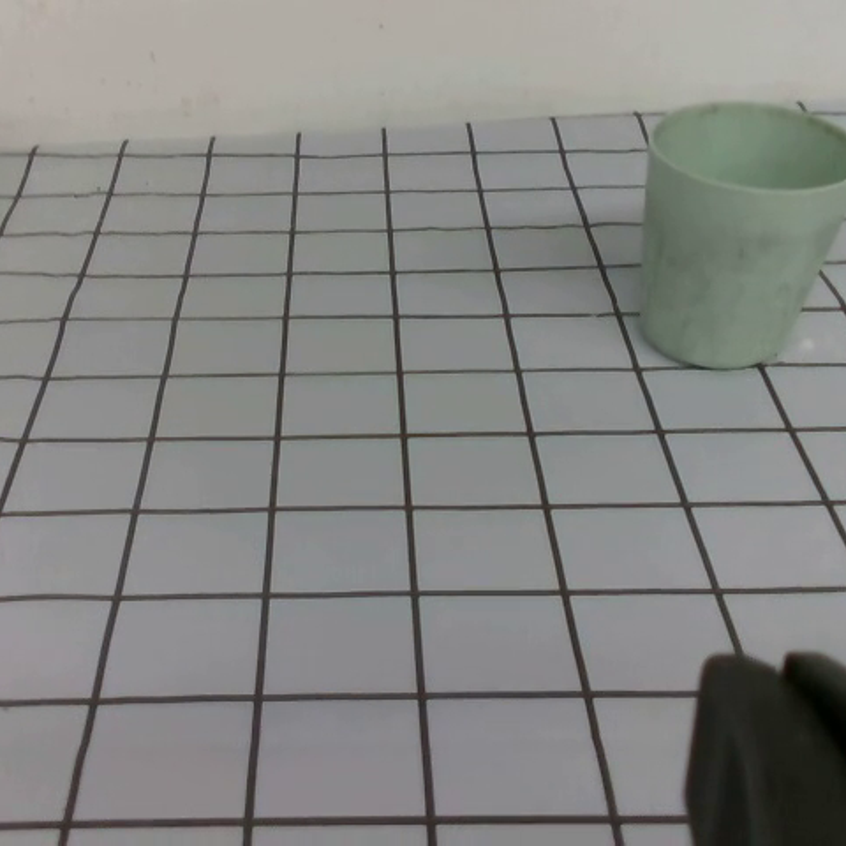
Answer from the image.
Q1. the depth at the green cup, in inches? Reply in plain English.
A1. That's 14 inches.

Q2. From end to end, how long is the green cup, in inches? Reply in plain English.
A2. My estimate is 4 inches.

